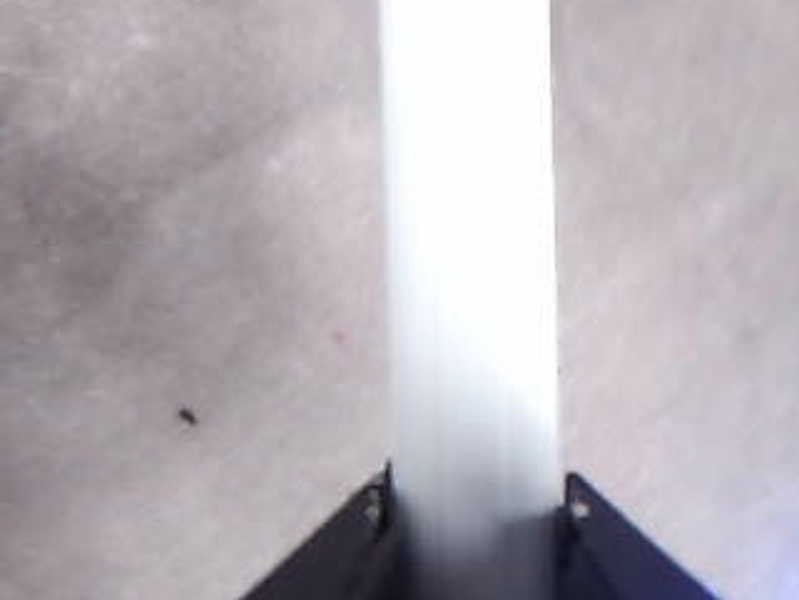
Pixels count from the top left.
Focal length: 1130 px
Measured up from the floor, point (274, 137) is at 0.0 cm.
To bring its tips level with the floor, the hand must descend 15.7 cm.
